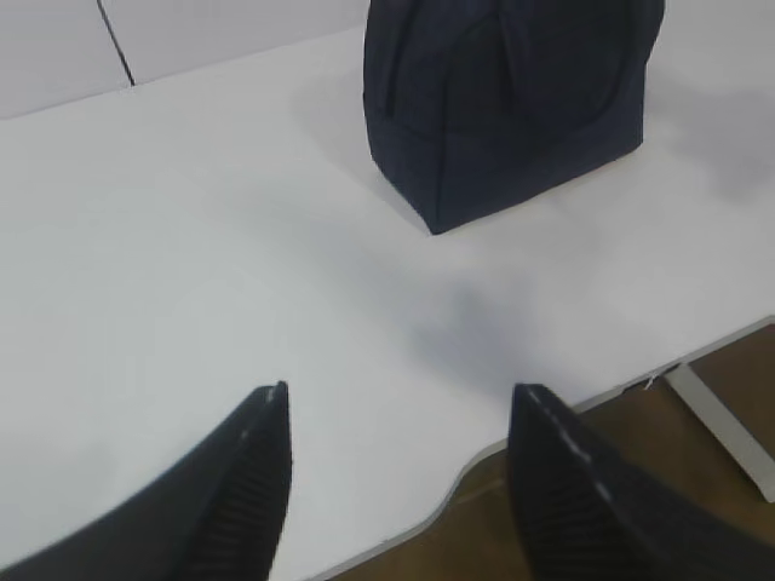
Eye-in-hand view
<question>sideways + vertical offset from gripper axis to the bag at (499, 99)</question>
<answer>3.0 in right, then 1.3 in up</answer>
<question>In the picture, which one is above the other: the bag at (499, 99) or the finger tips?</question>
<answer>the bag at (499, 99)</answer>
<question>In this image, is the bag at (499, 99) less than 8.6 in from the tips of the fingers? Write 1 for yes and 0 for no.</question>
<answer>0</answer>
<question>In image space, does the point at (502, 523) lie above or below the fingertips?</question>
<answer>below</answer>
